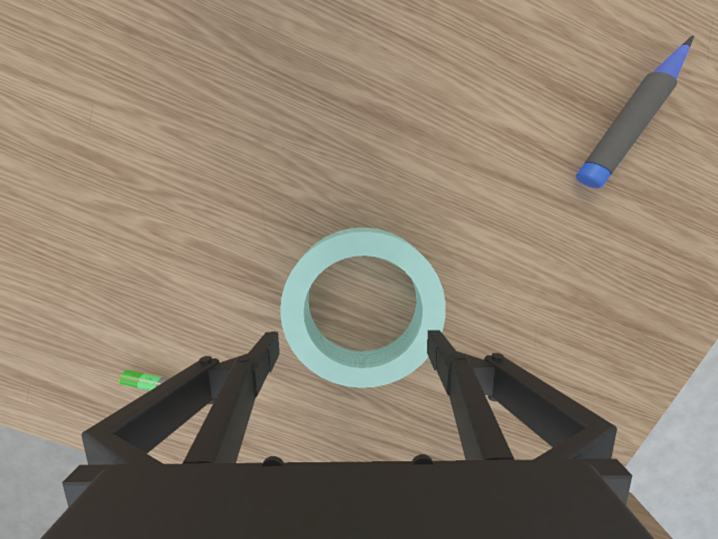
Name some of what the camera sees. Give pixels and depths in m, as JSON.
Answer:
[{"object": "marker", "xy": [632, 120], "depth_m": 0.198}, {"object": "battery", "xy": [140, 379], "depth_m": 0.242}]

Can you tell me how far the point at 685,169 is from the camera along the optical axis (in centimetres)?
22.0

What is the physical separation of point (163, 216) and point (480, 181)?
0.210 meters

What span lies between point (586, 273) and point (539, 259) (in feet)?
0.117

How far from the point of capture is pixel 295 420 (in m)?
0.261

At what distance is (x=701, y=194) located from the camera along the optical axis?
0.224m

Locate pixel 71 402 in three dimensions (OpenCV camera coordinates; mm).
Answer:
(-217, 100, 256)

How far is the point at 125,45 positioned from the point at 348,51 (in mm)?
132

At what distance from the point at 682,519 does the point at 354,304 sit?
182.5 centimetres

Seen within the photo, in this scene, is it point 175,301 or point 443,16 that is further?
point 175,301

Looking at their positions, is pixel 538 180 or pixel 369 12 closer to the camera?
pixel 369 12

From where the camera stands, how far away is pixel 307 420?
0.857ft

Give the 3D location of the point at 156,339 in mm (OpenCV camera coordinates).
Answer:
(-146, 51, 245)

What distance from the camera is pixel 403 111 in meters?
0.211

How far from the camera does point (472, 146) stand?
21.6 centimetres

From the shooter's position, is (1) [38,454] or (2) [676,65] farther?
(1) [38,454]

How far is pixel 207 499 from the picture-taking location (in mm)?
65

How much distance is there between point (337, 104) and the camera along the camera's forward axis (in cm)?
20.9
